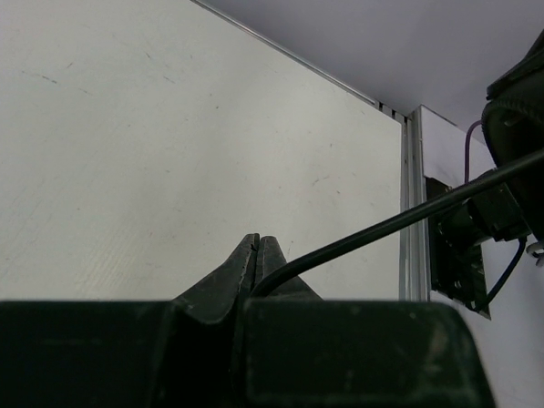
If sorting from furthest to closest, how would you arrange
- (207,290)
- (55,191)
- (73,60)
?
(73,60)
(55,191)
(207,290)

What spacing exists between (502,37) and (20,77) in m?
0.678

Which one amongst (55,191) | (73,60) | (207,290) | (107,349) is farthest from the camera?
(73,60)

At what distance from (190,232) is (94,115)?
0.166 meters

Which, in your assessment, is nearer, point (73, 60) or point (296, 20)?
point (73, 60)

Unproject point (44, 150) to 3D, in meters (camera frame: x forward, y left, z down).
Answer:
(0.339, 0.218, -0.051)

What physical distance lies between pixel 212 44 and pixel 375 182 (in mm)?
318

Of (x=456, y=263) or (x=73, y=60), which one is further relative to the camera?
(x=456, y=263)

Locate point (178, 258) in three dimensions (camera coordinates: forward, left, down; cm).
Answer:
(34.5, 9.0, 5.2)

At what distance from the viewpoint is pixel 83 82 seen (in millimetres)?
396

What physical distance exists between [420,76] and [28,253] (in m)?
0.651

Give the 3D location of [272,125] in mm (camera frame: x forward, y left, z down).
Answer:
(496, 0, -109)

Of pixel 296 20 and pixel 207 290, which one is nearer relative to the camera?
pixel 207 290

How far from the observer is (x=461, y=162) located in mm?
668

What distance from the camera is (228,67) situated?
516 mm

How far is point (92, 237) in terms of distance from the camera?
32.0 cm

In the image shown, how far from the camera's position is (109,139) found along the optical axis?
37.5 cm

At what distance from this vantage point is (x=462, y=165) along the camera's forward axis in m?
0.666

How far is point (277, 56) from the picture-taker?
0.583m

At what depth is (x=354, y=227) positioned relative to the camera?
0.469m

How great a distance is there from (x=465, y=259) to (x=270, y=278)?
20.71 inches

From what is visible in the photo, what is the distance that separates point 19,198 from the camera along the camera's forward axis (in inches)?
12.16

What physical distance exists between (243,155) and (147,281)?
19.6 cm
